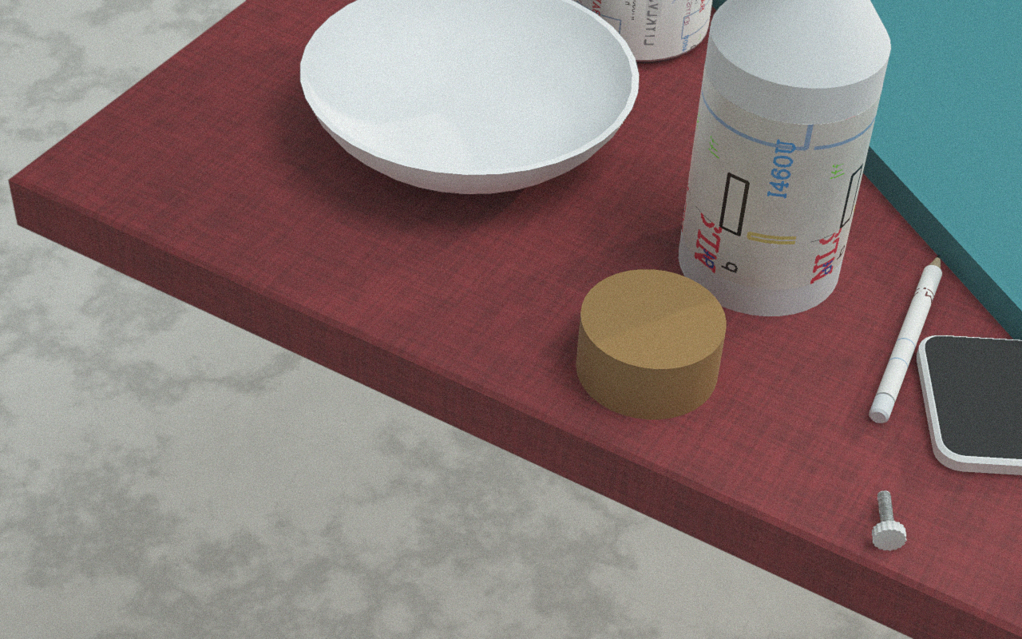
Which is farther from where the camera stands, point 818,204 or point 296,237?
point 296,237

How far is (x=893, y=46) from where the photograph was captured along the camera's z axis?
856 mm

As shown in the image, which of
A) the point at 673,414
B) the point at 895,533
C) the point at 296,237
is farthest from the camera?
the point at 296,237

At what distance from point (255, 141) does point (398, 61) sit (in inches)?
3.21

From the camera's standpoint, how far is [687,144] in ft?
2.61

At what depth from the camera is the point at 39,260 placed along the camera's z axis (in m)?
1.66

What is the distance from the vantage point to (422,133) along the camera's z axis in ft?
2.58

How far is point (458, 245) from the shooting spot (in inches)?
29.00

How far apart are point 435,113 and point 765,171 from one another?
0.19 m

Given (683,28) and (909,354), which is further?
(683,28)

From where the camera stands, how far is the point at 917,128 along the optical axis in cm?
80.6

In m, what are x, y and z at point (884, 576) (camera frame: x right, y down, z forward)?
(0.134, 0.092, 0.618)

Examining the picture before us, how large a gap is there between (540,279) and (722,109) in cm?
11.3

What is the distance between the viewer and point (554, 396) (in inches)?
26.50

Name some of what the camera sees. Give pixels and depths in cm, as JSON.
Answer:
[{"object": "cylinder", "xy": [650, 343], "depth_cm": 65.7}, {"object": "bolt", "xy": [888, 527], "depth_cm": 61.6}]

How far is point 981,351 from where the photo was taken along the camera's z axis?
690 mm

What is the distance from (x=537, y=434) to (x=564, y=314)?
0.06 m

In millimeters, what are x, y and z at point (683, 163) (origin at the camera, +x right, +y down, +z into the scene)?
(79, -71, 785)
